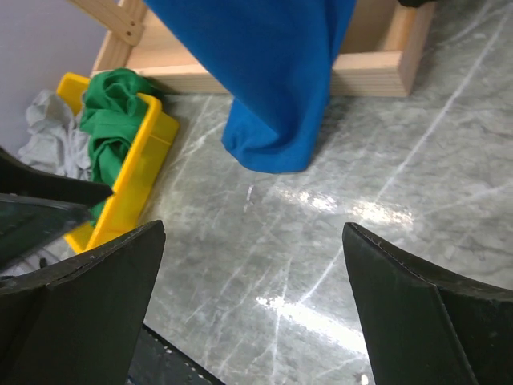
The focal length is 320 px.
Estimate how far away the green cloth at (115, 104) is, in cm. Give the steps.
Actual span ≈ 14.9 cm
Edge pixels: (89, 156), (133, 70)
Span in the image = √((133 − 89)² + (156 − 70)²) = 97 px
Distance from the camera = focal length × actual span / span in the image = 320 × 14.9 / 97 = 49.2 cm
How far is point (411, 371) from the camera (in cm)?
8.1
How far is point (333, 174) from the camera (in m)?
0.324
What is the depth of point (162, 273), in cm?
42.7
